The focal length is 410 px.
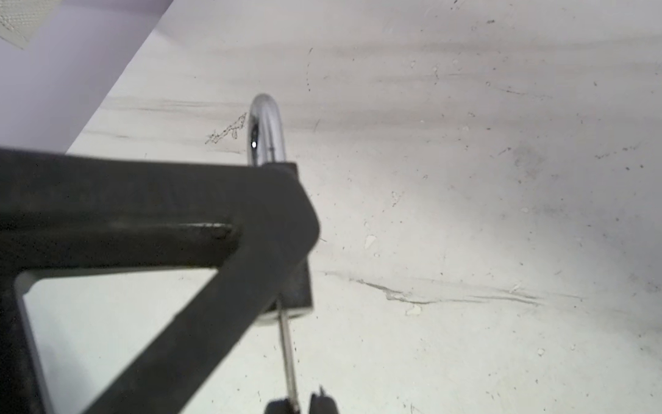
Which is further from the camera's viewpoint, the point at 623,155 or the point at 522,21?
the point at 522,21

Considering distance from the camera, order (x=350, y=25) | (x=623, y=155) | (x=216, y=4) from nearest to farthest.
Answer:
1. (x=623, y=155)
2. (x=350, y=25)
3. (x=216, y=4)

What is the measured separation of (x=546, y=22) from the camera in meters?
0.320

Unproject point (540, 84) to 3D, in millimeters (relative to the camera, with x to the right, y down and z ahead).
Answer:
(151, -84, 309)

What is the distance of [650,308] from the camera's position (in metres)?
0.259

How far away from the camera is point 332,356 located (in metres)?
0.302

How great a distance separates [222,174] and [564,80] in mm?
307

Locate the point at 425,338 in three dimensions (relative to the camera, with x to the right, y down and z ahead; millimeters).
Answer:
(62, 82, 288)

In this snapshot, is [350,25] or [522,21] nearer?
[522,21]

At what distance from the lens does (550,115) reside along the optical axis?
30.2cm

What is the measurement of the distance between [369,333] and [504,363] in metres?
0.085

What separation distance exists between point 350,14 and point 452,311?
0.256 meters

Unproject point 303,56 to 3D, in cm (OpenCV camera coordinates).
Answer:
(-2.7, -13.3, 37.9)

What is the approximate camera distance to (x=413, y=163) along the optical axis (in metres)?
0.322

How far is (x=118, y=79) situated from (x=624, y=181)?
0.480 meters

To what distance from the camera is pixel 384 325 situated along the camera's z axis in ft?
0.975

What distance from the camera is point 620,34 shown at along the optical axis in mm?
303

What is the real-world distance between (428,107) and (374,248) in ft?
0.372

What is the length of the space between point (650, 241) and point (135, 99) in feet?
1.506

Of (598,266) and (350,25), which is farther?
(350,25)

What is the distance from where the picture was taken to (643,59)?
294 mm

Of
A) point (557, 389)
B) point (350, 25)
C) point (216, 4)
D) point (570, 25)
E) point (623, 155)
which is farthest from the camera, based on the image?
point (216, 4)

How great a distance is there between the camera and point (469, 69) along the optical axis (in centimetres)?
32.9
